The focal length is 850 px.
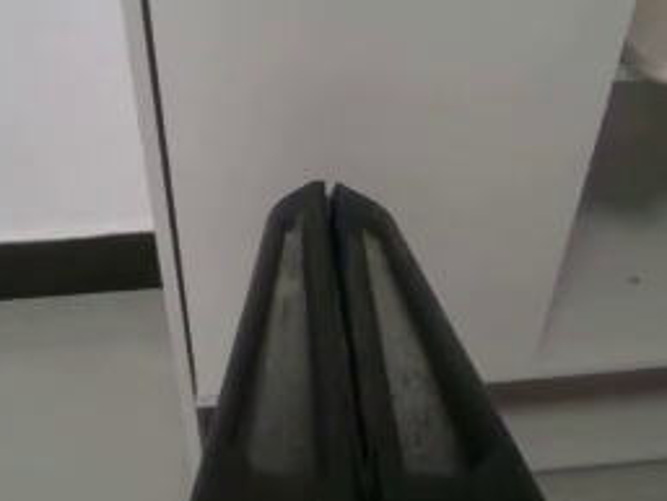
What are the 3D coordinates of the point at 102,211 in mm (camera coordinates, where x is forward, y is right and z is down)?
(721, -202, -35)

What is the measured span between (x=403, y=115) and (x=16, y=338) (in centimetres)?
46.2

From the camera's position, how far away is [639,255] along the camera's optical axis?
0.672 metres

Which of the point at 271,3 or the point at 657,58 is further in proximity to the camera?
the point at 657,58

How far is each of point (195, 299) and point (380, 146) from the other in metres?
0.137

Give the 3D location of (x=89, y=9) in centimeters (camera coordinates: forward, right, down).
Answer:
(60.7, -18.0, -17.8)

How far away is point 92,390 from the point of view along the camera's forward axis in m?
0.700

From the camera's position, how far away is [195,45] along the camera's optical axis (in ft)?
1.228

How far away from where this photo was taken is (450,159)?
449mm

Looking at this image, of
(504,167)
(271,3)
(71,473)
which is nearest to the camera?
(271,3)

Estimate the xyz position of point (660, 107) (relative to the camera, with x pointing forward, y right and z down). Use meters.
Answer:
(0.770, 0.286, -0.126)

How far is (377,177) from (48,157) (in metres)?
0.352

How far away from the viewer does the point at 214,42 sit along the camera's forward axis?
375 millimetres

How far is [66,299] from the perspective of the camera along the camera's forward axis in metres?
0.759

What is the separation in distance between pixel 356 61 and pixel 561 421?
414 millimetres

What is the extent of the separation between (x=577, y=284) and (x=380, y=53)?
1.054 ft

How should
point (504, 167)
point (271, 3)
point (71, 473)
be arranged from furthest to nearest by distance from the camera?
point (71, 473) > point (504, 167) > point (271, 3)

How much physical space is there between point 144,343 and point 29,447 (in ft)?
0.430

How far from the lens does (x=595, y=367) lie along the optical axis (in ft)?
1.973

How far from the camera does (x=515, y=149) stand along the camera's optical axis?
1.483 ft

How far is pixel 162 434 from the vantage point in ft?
2.223

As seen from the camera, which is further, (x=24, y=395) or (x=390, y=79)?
(x=24, y=395)

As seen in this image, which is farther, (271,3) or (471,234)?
(471,234)
